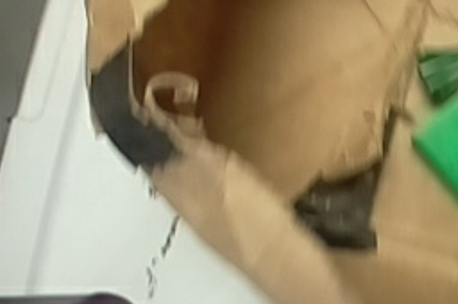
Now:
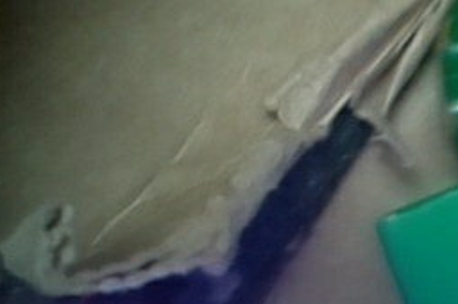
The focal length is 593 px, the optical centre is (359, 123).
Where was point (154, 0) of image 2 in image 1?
[308, 93]
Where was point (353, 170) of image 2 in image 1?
[394, 130]
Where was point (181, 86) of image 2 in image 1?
[329, 118]
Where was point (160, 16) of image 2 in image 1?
[312, 98]
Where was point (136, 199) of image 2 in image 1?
[326, 160]
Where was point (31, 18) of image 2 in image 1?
[261, 113]
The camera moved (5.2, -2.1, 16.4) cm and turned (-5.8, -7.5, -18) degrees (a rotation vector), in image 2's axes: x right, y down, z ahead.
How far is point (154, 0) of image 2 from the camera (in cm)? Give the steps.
In image 1: (308, 93)
Lens distortion: small
Corrected for the turn = (308, 93) rotated by (5.8, 7.5, 18) degrees = (406, 31)
Shift in x = 406 − 154 = 252 px
Pixels from centre = 406 − 359 = 47 px
Depth = (focal length × move right − pixels from centre × move ahead) ÷ shift = (593 × 5.2 − 47 × 16.4) ÷ 252 = (3083.6 − 770.8) ÷ 252 = 2312.8 ÷ 252 = 9.2 cm
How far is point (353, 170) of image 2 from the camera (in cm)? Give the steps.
In image 1: (394, 130)
Lens distortion: small
Corrected for the turn = (394, 130) rotated by (5.8, 7.5, 18) degrees = (477, 93)
Shift in x = 477 − 353 = 124 px
Pixels from centre = 477 − 359 = 118 px
Depth = (focal length × move right − pixels from centre × move ahead) ÷ shift = (593 × 5.2 − 118 × 16.4) ÷ 124 = (3083.6 − 1935.2) ÷ 124 = 1148.4 ÷ 124 = 9.3 cm
